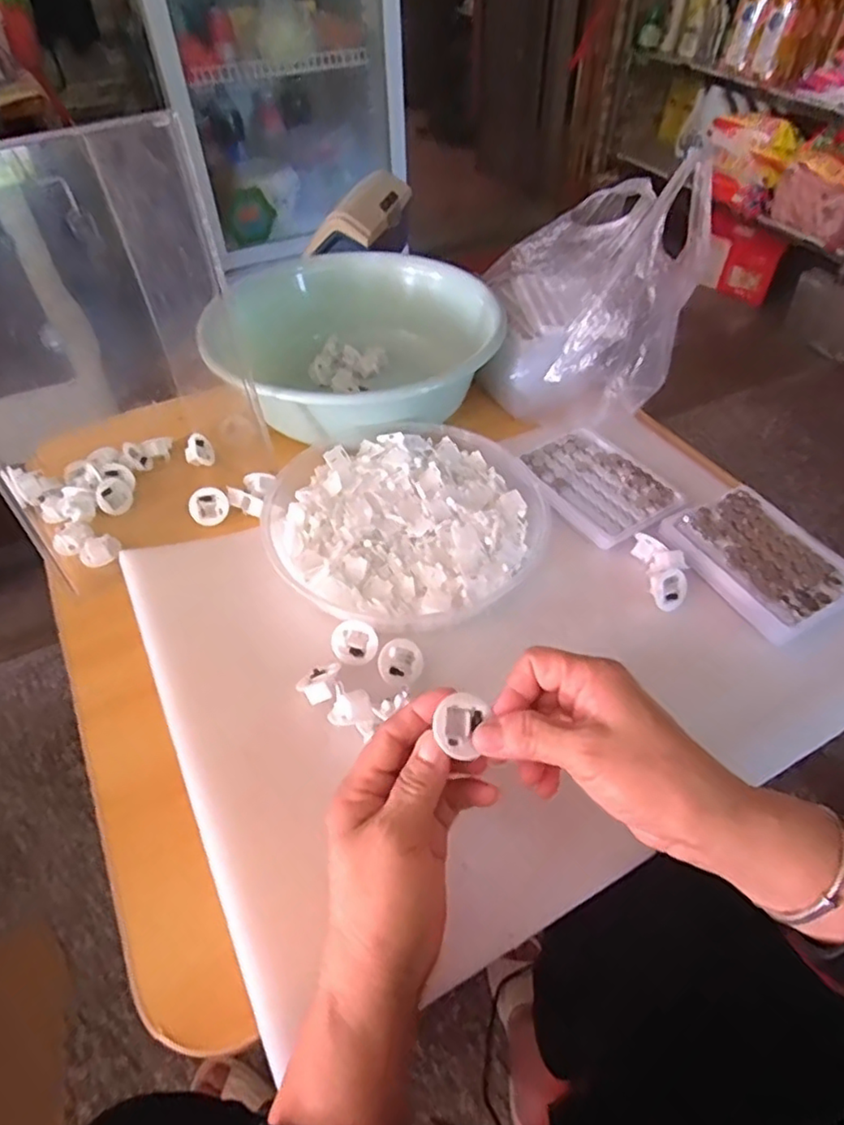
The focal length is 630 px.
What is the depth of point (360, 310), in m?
0.61
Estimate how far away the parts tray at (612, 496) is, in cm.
56.8
